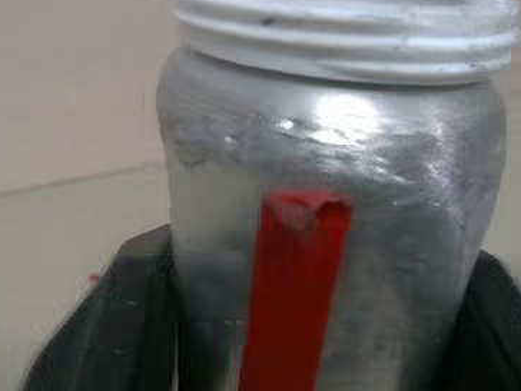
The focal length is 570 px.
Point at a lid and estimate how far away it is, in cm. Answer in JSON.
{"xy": [308, 17], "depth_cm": 5.7}
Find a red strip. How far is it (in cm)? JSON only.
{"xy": [304, 228], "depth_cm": 5.9}
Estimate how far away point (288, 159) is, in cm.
5.9
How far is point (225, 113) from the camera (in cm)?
6.2
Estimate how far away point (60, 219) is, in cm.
20.6
